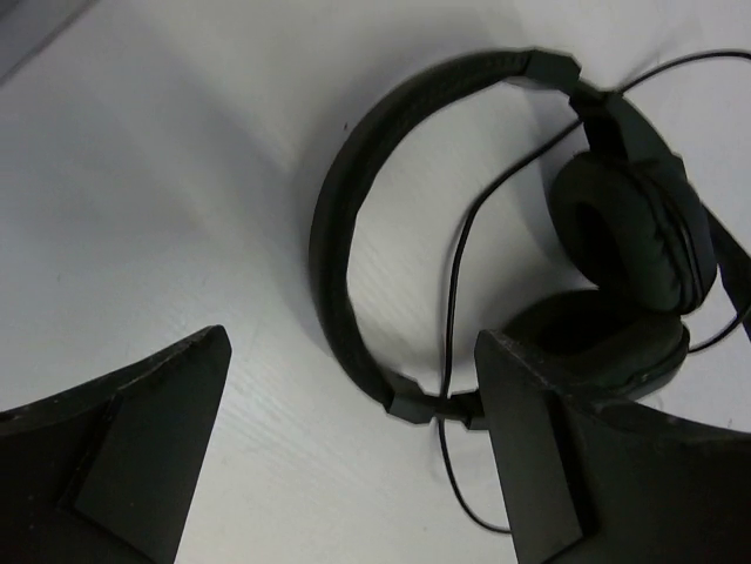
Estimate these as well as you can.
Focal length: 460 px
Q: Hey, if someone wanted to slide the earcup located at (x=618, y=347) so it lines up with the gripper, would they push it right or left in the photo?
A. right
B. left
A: B
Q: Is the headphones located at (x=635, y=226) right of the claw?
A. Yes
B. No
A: A
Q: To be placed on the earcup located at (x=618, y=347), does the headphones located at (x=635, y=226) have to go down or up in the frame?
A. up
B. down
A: B
